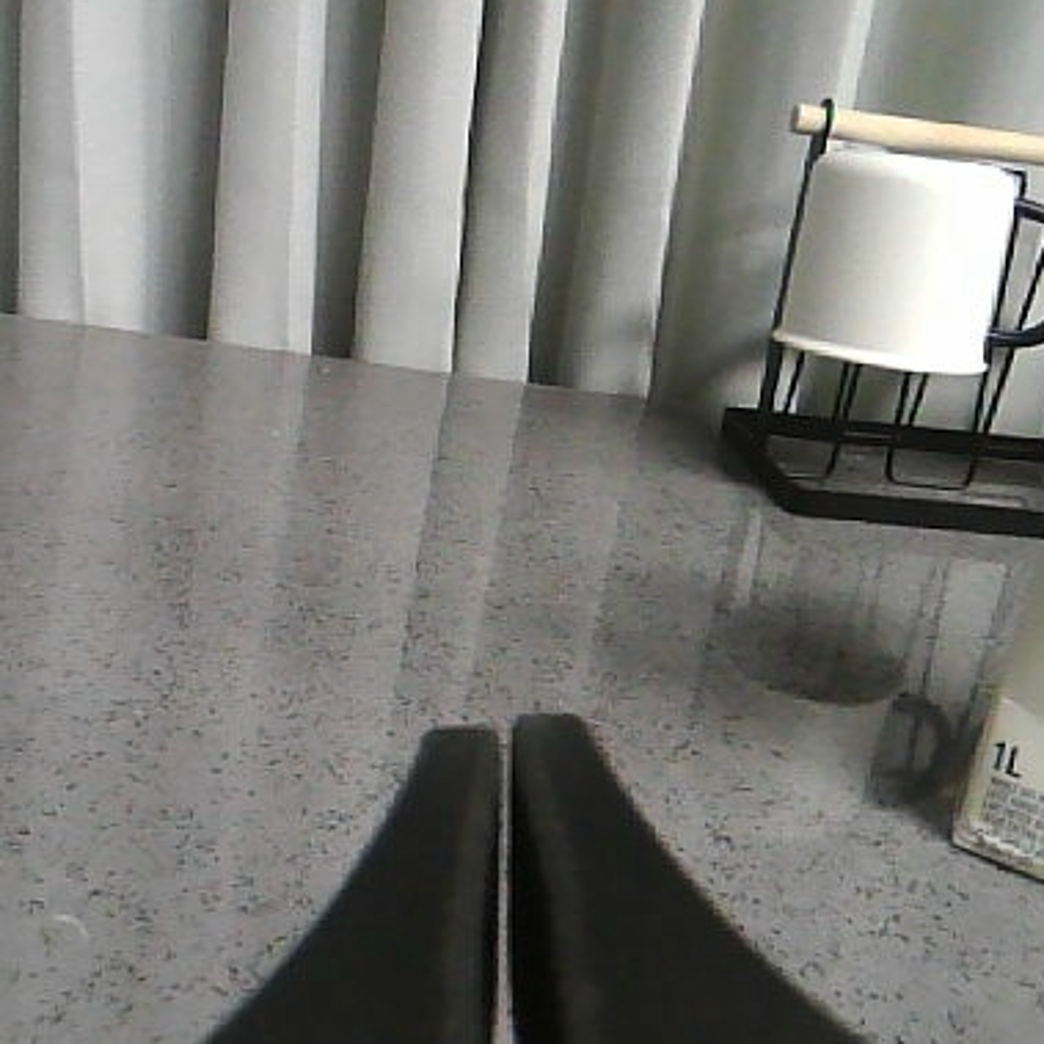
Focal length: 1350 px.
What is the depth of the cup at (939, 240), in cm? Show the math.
True size ~ 8.9 cm
Endpoints: (916, 371), (954, 162)
Size in the image = sqrt((954 - 916)**2 + (371 - 162)**2) = 212 px
Depth = focal length * true size / size in the image = 1350 * 8.9 / 212 = 56.7 cm
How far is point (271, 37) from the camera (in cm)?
71.6
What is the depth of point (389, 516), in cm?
54.7
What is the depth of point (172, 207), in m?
0.765
